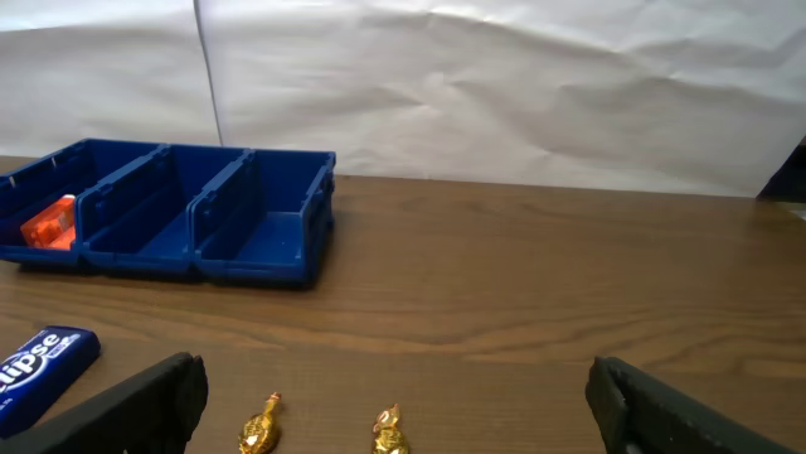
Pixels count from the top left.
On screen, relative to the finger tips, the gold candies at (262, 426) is lower.
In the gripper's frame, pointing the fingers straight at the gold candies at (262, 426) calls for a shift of 9cm to the left and 15cm down.
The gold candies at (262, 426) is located 19cm from the end effector's fingertips.
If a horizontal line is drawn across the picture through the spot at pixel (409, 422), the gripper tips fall above it.
